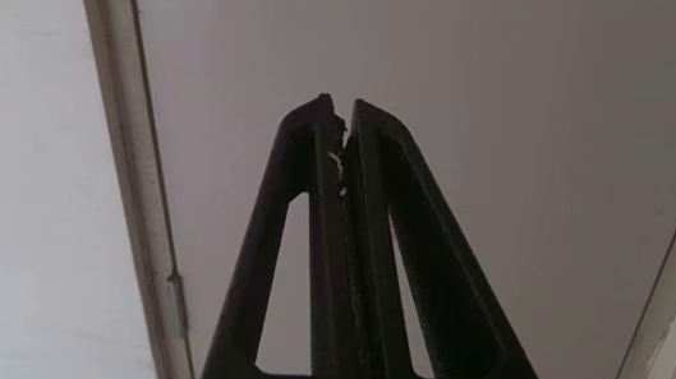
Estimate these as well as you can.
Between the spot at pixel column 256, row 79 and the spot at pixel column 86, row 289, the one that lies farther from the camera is the spot at pixel column 86, row 289.
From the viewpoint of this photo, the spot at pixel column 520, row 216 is 83 cm away.
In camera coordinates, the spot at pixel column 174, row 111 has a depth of 77 cm.
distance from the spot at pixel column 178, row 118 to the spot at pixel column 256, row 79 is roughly 9 cm
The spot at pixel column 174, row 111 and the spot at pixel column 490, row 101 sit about 29 cm from each other.
